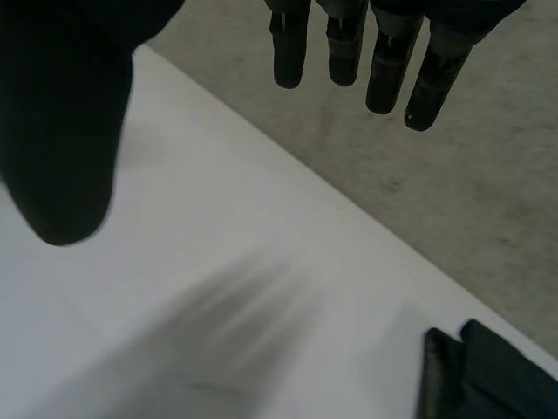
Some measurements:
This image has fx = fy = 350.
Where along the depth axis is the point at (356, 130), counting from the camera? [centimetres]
Around 65.6 centimetres.
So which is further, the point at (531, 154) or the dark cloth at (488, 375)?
The point at (531, 154).
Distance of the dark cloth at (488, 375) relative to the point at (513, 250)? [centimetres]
Around 36.2 centimetres.
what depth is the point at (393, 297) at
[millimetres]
Around 445 millimetres.
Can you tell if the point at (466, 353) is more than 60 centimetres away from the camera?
No.
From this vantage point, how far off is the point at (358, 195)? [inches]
Around 26.7 inches.
